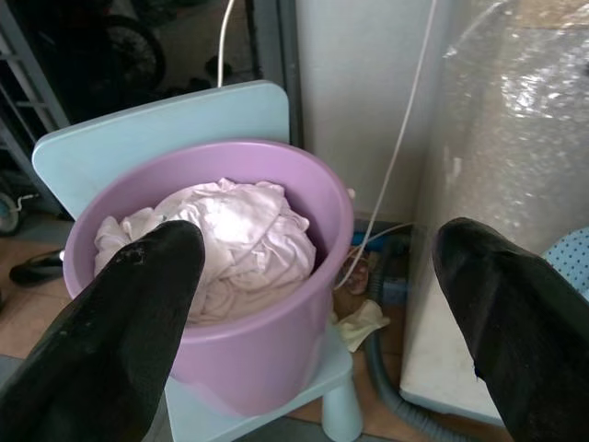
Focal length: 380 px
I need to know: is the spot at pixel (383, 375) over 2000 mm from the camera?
nope
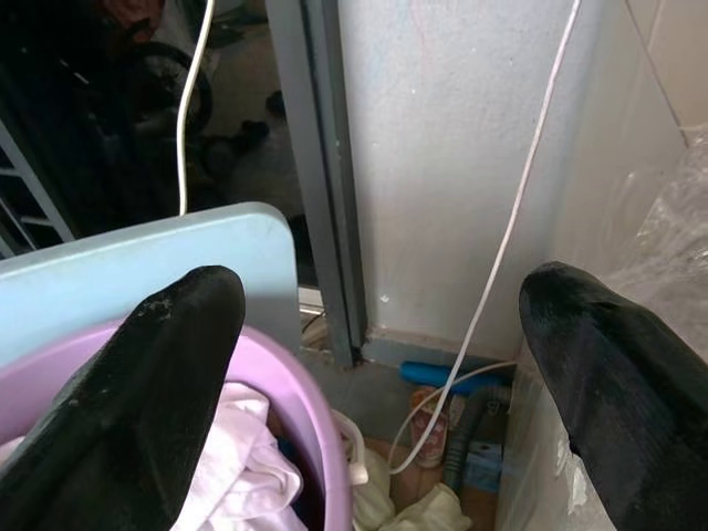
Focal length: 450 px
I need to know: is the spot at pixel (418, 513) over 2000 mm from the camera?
nope
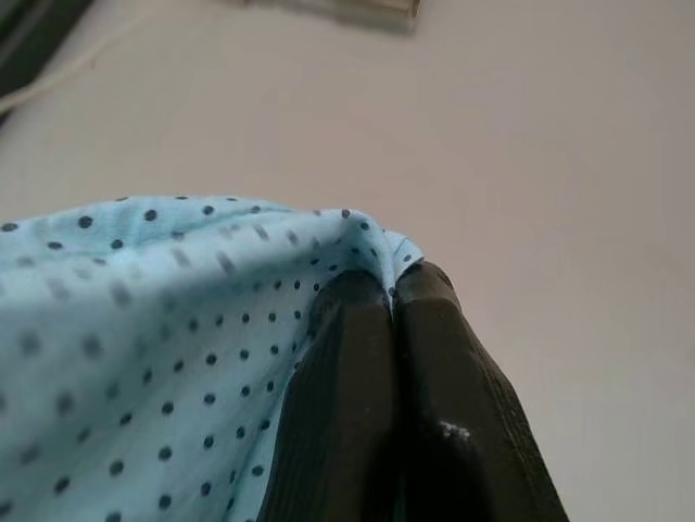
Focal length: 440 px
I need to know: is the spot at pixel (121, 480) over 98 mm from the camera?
nope
